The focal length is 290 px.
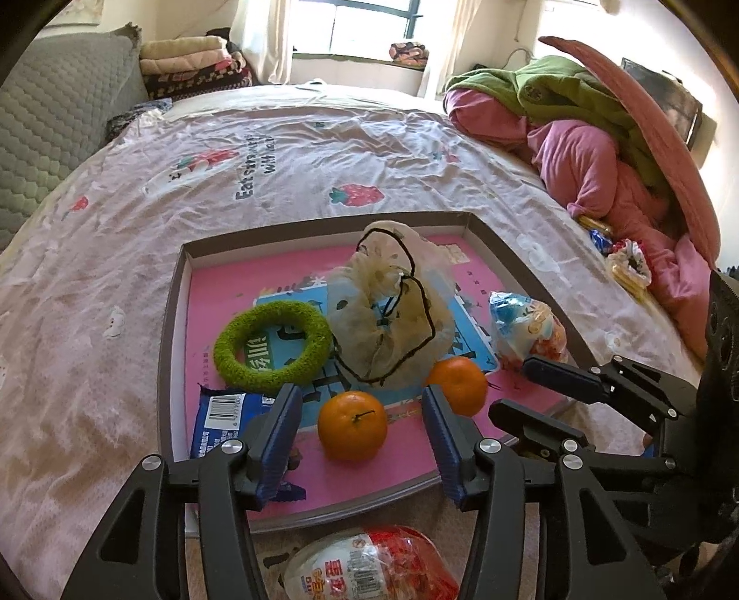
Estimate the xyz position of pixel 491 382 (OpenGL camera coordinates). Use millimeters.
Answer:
(90, -59, -192)

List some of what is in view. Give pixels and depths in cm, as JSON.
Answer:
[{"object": "shallow box lid", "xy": [175, 294], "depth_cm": 18.3}, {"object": "tangerine", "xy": [352, 432], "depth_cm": 13.3}, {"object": "bed", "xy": [135, 228], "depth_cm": 25.0}]

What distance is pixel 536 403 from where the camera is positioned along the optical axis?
0.181 meters

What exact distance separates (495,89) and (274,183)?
0.811 meters

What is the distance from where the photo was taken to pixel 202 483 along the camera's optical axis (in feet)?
0.183

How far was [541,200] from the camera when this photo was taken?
0.427 metres

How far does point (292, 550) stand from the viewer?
106 mm

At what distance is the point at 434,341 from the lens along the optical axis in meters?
0.172

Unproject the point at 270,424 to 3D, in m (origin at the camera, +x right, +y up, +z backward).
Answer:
(-0.033, -0.042, -0.087)

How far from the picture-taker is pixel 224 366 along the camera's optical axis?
0.155 meters

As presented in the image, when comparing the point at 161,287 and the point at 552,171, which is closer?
the point at 161,287

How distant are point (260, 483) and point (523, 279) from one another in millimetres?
270

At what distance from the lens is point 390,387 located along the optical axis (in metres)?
0.180

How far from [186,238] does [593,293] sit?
503mm

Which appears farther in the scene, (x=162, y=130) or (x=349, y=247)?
(x=162, y=130)

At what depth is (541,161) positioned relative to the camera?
1.931ft

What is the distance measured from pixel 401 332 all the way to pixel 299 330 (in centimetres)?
7.6

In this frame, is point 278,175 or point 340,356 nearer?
point 340,356
